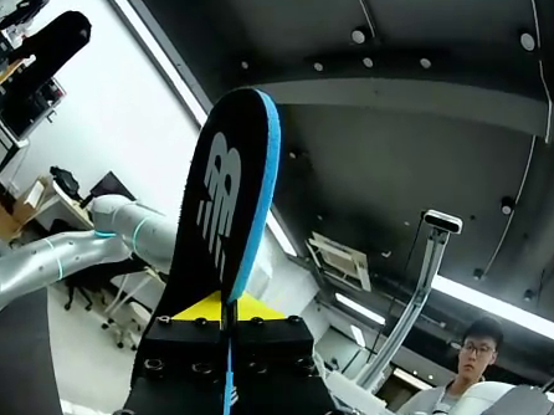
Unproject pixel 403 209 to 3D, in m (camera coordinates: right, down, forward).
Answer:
(1.578, 0.042, 3.007)

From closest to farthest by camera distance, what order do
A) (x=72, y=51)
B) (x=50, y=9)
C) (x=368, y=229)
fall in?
(x=72, y=51), (x=50, y=9), (x=368, y=229)

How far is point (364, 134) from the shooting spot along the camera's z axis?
2684 millimetres

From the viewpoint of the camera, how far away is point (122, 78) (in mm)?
2376

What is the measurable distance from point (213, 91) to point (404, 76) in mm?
2247

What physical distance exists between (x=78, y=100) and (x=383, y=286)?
491.3cm

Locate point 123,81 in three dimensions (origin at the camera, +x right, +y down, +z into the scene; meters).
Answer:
(-1.726, -1.465, 2.397)

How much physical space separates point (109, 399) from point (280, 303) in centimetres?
395.0

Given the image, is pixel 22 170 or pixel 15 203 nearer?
pixel 15 203

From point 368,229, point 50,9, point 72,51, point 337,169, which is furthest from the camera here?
point 368,229

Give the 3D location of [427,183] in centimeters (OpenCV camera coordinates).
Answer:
(162.7, -22.6, 246.7)

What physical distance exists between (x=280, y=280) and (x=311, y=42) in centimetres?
404.1

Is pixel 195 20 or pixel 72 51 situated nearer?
pixel 72 51

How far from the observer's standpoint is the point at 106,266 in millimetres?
1975

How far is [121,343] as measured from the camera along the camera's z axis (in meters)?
2.028

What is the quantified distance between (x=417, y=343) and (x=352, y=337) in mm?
1804

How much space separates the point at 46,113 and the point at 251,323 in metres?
2.771

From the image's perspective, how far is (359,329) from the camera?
545.6 cm

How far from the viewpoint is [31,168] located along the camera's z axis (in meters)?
1.884

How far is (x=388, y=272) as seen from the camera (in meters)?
4.000

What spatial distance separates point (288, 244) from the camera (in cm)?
450.6

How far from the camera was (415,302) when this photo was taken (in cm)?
62.7

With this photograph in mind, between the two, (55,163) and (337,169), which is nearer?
(55,163)
